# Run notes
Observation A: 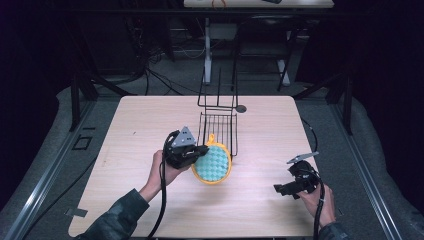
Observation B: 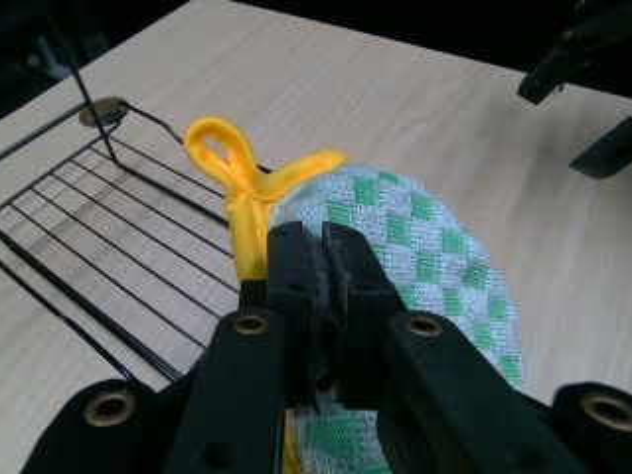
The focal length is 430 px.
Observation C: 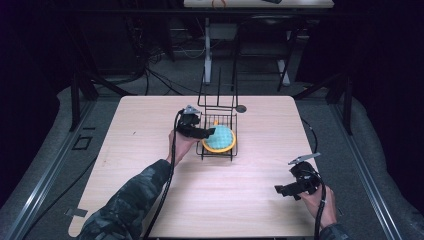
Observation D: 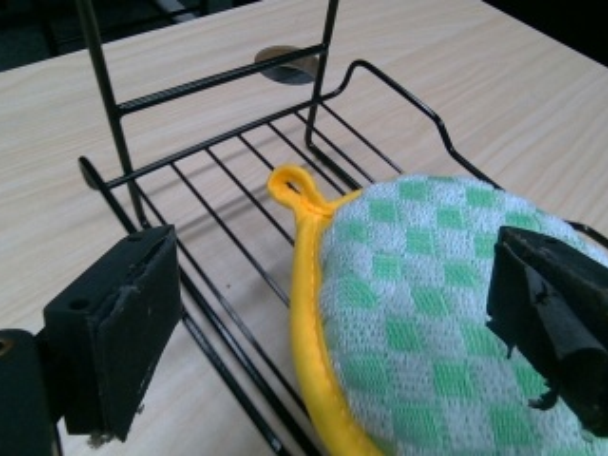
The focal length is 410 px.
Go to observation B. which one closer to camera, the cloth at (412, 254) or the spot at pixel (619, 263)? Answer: The cloth at (412, 254).
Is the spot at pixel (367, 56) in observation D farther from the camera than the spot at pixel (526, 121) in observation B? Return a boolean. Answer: False
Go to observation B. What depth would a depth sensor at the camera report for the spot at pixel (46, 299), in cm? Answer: About 27.0 cm.
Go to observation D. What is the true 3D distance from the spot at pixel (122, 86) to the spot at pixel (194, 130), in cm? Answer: About 6.1 cm.
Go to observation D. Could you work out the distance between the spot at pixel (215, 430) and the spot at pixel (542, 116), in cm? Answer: About 29.9 cm.
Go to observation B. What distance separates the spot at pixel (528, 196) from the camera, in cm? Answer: About 33.2 cm.
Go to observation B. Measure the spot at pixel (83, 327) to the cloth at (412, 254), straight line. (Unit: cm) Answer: About 22.4 cm.
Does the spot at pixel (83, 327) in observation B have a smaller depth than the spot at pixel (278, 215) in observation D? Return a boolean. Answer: False
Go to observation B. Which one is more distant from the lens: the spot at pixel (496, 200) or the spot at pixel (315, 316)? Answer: The spot at pixel (496, 200).
